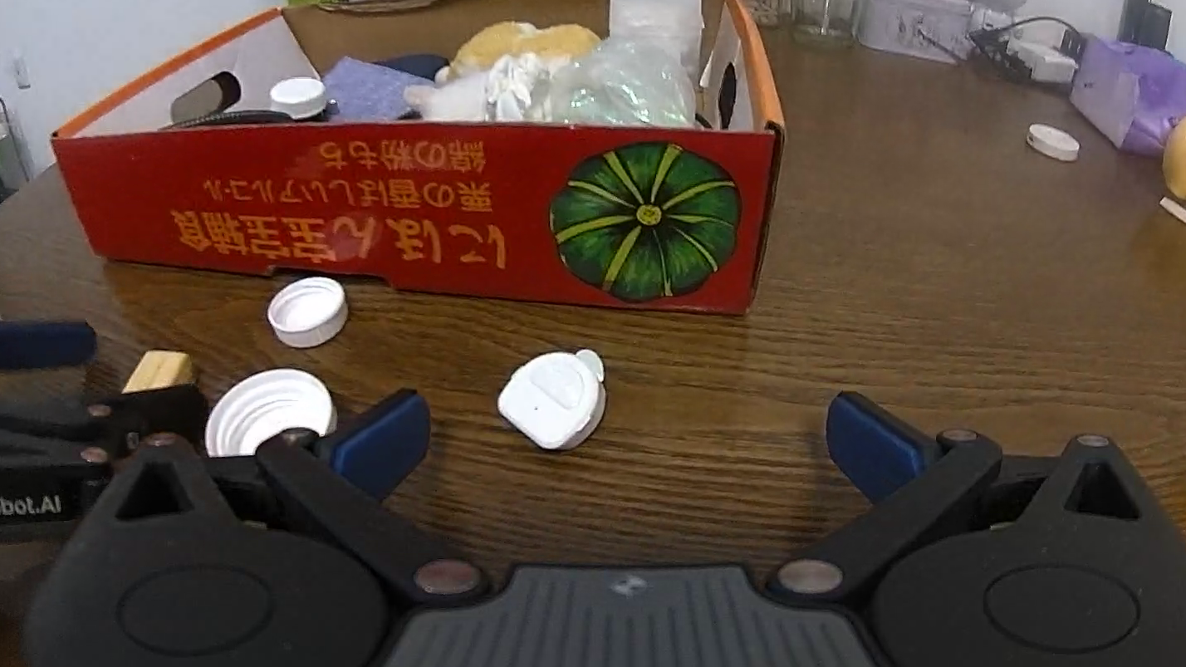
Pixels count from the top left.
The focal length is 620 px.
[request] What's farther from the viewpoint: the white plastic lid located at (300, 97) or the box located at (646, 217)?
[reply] The white plastic lid is farther.
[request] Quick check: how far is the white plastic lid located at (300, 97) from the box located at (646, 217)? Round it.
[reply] Just about 0.20 m.
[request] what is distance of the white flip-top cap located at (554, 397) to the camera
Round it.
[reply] Maybe 0.17 m.
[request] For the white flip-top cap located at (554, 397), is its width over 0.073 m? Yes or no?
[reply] No
